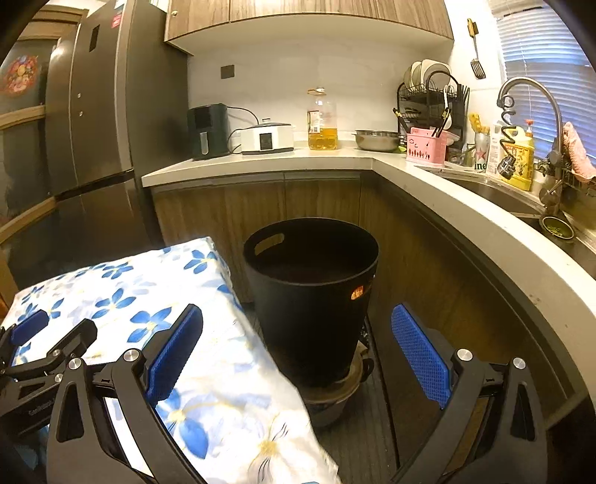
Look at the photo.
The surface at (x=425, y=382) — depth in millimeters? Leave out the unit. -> 71
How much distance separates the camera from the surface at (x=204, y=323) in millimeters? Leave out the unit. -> 321
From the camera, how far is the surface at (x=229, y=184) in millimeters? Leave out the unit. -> 873
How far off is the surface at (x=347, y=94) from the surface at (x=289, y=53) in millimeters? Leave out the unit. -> 443
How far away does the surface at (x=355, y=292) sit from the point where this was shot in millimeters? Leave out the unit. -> 306
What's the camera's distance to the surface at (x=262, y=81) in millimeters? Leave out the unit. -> 1121
